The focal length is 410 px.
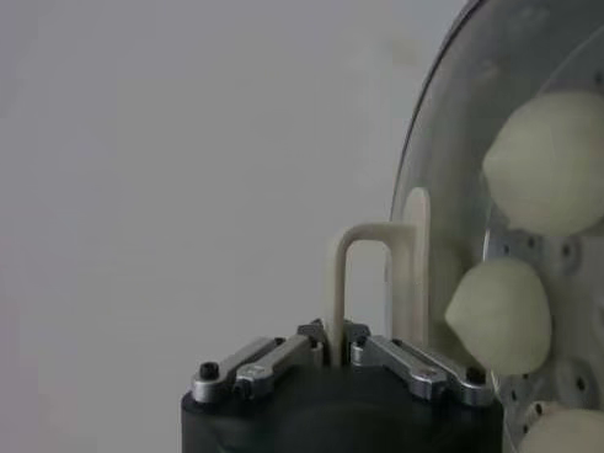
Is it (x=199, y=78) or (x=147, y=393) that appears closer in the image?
(x=147, y=393)

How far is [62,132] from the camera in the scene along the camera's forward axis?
52.0cm

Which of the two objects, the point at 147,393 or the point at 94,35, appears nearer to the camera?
the point at 147,393

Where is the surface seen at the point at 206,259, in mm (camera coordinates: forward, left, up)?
(517, 121, -41)

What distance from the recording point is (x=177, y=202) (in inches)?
20.75

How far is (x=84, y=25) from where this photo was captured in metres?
0.540

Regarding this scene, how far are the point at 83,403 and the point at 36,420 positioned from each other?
0.056 metres

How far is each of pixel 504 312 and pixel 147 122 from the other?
0.471 m

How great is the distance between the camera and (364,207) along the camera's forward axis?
1.737ft

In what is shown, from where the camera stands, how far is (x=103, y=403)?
48.7 cm

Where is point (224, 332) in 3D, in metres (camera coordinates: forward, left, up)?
(0.501, 0.095, -0.131)

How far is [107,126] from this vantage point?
1.720 feet

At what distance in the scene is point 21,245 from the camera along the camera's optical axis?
0.507m

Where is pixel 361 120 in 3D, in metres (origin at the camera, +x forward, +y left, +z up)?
(0.540, -0.079, 0.142)

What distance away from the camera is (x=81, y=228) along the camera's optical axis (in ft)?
1.687

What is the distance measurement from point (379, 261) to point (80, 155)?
404mm

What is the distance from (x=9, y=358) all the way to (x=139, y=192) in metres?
0.250

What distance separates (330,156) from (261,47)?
0.177 m

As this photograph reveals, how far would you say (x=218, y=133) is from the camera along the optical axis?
532 millimetres

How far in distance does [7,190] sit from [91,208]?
10.3 cm
